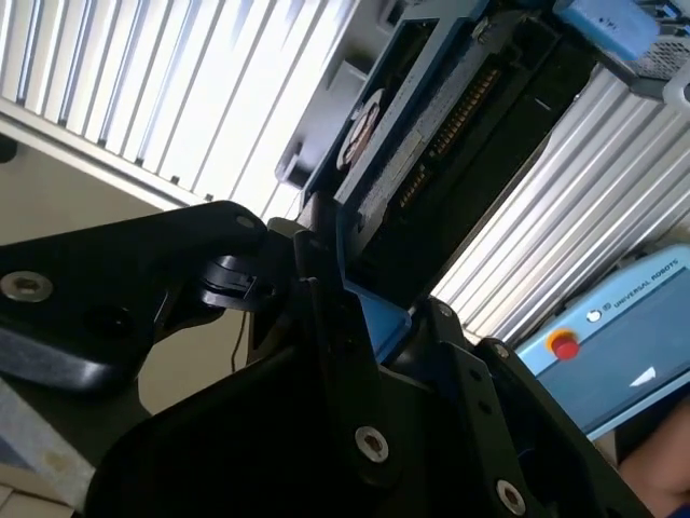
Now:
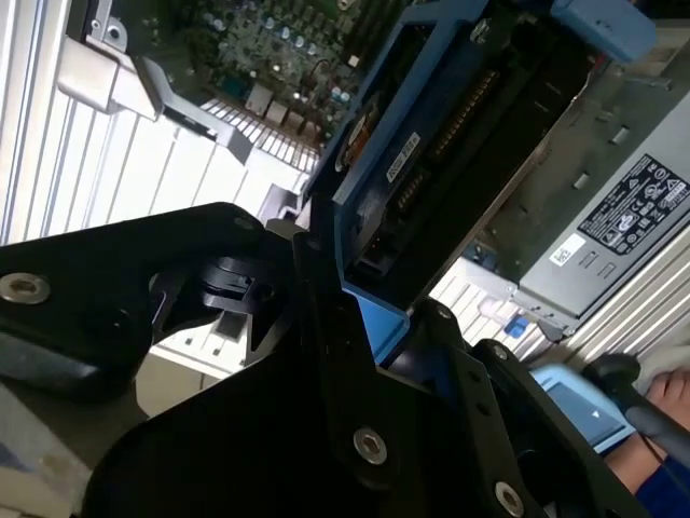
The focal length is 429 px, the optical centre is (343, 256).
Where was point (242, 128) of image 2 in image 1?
out of view
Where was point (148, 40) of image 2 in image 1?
out of view
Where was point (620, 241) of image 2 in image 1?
out of view
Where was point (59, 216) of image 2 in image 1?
[97, 25]
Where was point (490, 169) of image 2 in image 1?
moved
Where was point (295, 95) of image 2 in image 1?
out of view
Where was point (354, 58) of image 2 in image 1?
out of view
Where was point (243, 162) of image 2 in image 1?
out of view
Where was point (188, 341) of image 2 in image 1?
hidden
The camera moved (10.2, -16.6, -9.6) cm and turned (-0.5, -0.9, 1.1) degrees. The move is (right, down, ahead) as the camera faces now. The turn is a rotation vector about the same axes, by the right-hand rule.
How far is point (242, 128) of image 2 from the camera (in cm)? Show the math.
Match in image 1: out of view, so can't triangulate
Depth by eye ≈ 30.8 cm
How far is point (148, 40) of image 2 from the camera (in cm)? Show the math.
Match in image 1: out of view, so can't triangulate
Depth by eye ≈ 29.4 cm
